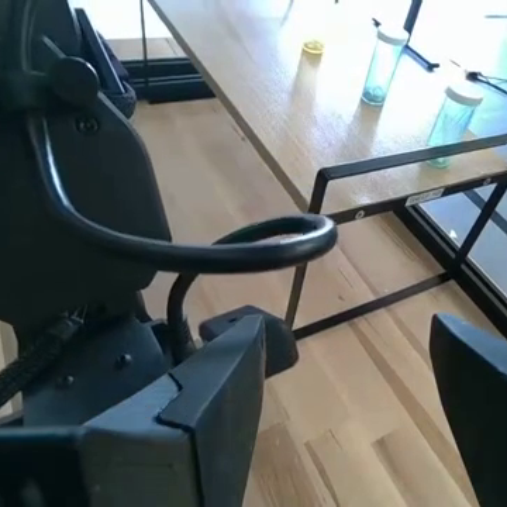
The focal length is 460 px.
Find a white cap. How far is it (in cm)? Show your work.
Pixel: (464, 92)
Edge pixels: (448, 84), (480, 101)
Span in pixels = √((480 − 448)² + (101 − 84)²) = 36 px
Physical span ≈ 2.6 cm
Distance = focal length × physical span ÷ span in pixels = 460 × 2.6 ÷ 36 = 33.2 cm
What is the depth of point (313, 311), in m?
0.42
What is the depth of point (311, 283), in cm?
44.6
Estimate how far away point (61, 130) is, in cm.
14.3
